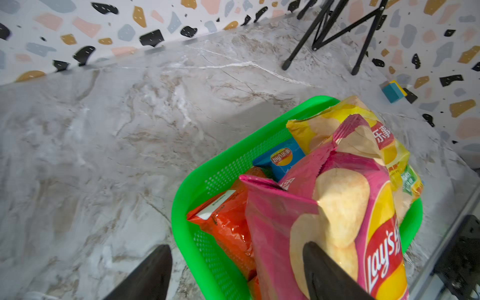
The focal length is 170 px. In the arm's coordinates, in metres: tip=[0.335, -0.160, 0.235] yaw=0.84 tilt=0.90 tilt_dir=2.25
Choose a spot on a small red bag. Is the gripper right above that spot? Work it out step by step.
Small red bag: at (226, 222)
Spot straight below the gripper: (215, 242)
Error right in the image ≈ 0.011 m
Error up in the image ≈ 0.022 m
Image right, in the arm's axes = (cos(yaw), sin(yaw)) = (cos(0.84), sin(0.84)) = (0.667, 0.745)
Image up, in the arm's axes = (-sin(yaw), cos(yaw)) = (-0.745, 0.667)
Move = error right · image right + error up · image up = 0.011 · (0.667, 0.745) + 0.022 · (-0.745, 0.667) = (-0.009, 0.023) m
Goal = tip + move = (0.335, -0.160) + (-0.009, 0.023) = (0.326, -0.137) m
Distance to move = √((-0.009)² + 0.023²) = 0.025 m
Lined up (within 0.02 m)? 0.025 ≥ 0.02, so no
